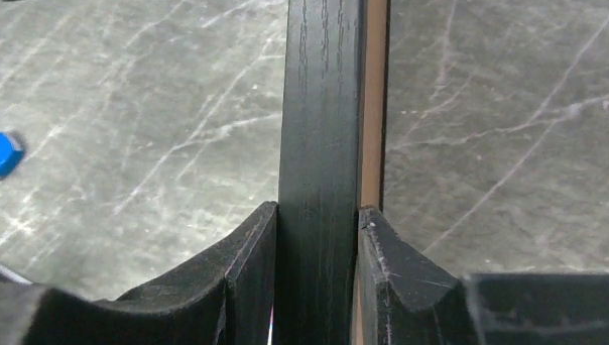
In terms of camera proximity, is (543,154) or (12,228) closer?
(543,154)

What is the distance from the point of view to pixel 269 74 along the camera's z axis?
50.9 centimetres

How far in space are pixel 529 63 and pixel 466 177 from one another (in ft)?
0.461

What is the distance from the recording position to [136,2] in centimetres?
55.3

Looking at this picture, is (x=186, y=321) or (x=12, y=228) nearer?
(x=186, y=321)

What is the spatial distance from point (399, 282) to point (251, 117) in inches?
17.57

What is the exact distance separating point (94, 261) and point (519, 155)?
502 millimetres

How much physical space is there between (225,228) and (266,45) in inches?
8.52

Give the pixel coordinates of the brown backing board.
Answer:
(374, 69)

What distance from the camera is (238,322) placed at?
0.087 metres

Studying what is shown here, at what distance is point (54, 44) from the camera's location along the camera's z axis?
574 mm

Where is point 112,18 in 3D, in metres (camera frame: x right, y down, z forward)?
(-0.240, -0.193, 0.559)

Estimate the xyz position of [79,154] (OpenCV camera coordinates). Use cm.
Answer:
(-27.5, -2.2, 55.6)

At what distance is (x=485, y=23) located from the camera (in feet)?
1.506

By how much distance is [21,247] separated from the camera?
56.6 cm

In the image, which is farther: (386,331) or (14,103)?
(14,103)

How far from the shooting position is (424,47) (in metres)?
0.472

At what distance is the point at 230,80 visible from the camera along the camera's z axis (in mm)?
519
